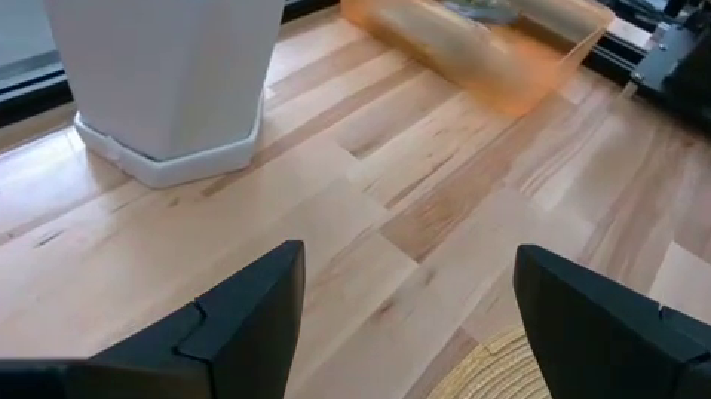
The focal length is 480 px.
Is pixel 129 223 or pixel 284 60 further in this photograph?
pixel 284 60

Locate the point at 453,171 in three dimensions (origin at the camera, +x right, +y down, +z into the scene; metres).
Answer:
(0.080, -0.023, 0.390)

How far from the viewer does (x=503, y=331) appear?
0.299 meters

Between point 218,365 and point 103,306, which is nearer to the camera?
point 218,365

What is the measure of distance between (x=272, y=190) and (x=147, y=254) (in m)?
0.092

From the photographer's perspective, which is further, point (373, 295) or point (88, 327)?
point (373, 295)

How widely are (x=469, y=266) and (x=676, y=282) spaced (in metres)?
0.163

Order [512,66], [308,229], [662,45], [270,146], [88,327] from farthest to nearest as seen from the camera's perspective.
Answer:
1. [662,45]
2. [512,66]
3. [270,146]
4. [308,229]
5. [88,327]

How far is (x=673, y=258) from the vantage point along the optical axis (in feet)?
1.198

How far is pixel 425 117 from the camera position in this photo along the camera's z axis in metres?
0.432

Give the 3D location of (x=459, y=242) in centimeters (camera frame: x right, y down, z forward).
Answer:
(7.4, 3.0, 34.0)

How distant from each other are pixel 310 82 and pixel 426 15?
135mm

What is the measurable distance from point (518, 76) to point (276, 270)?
16.00 inches

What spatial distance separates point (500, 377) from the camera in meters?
0.277

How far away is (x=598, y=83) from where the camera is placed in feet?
1.735

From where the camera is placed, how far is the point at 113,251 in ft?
0.957

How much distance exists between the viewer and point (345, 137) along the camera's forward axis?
0.395 meters

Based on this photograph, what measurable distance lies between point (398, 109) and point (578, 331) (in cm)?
36.9

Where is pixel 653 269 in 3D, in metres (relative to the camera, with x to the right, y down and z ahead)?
(0.226, 0.053, 0.355)

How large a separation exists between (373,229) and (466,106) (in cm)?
18.7

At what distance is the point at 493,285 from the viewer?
32.0 centimetres

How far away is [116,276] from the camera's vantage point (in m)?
0.281

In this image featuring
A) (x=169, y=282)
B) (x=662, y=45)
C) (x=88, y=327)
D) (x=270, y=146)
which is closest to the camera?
(x=88, y=327)
